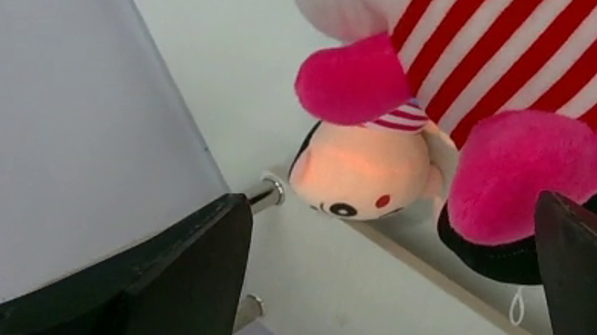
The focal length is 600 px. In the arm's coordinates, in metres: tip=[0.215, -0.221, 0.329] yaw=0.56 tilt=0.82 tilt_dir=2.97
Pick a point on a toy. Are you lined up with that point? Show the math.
Toy: pixel (532, 26)
Spot straight below the gripper: (463, 167)
Gap right in the picture ≈ 0.005 m
Gap up in the picture ≈ 0.038 m
Picture right, in the arm's axes = (cos(yaw), sin(yaw)) = (cos(0.56), sin(0.56)) = (0.847, 0.531)
Picture up, in the arm's axes = (-sin(yaw), cos(yaw)) = (-0.531, 0.847)
Move = gap right * picture right + gap up * picture up = 0.005 * (0.847, 0.531) + 0.038 * (-0.531, 0.847) = (-0.016, 0.035) m
New position = tip + move = (0.215, -0.221) + (-0.016, 0.035) = (0.199, -0.186) m
Length of the move = sqrt((-0.016)^2 + 0.035^2) = 0.038 m
Lined up (within 0.02 m)? 0.038 >= 0.02, so no
